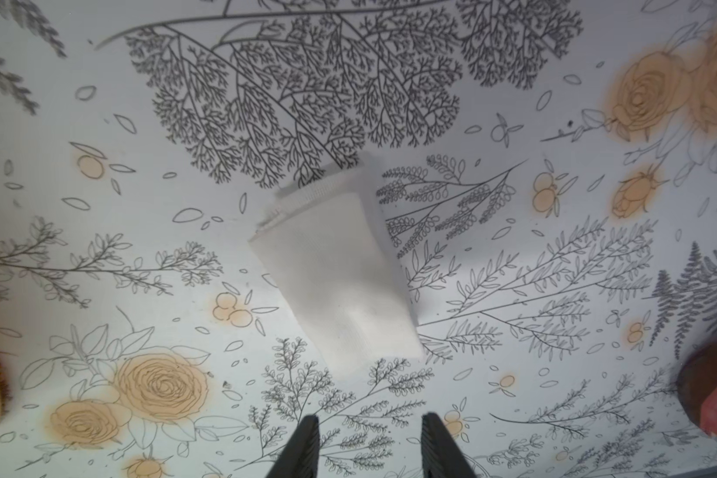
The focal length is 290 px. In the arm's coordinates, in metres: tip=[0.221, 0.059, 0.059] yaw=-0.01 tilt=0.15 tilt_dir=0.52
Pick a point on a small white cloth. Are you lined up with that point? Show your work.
Small white cloth: at (320, 244)
Spot straight below the gripper: (355, 335)
Gap right in the image: about -0.013 m
Gap up in the image: about 0.044 m
Image right, in the arm's axes = (cos(yaw), sin(yaw)) = (cos(-0.01), sin(-0.01)) = (1.000, -0.010)
Image up, in the arm's axes = (-sin(yaw), cos(yaw)) = (0.010, 1.000)
Move = gap right * image right + gap up * image up = -0.013 * (1.000, -0.010) + 0.044 * (0.010, 1.000) = (-0.013, 0.044) m
New position = tip + move = (0.221, 0.059) + (-0.013, 0.044) = (0.208, 0.103) m
Length of the move = sqrt((-0.013)^2 + 0.044^2) = 0.046 m
Lined up (within 0.02 m)? 0.046 >= 0.02, so no
